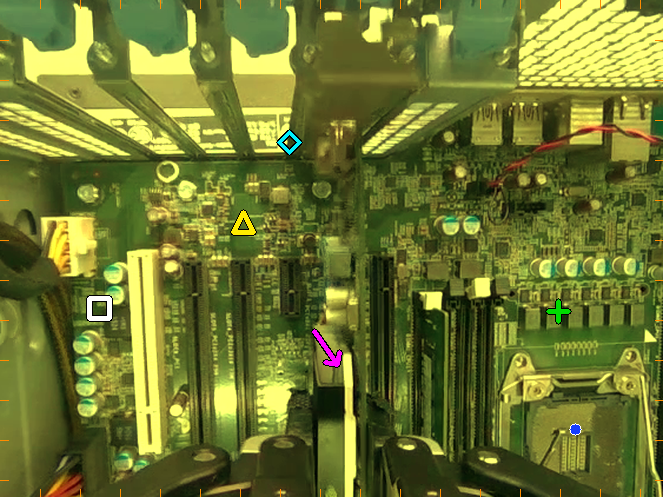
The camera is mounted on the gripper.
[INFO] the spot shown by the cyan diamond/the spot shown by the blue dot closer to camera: the spot shown by the cyan diamond
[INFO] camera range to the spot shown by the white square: 19.5 centimetres
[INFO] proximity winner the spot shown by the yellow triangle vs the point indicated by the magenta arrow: the point indicated by the magenta arrow
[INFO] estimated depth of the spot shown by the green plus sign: 21.4 centimetres
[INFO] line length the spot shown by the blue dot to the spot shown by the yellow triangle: 18.6 centimetres
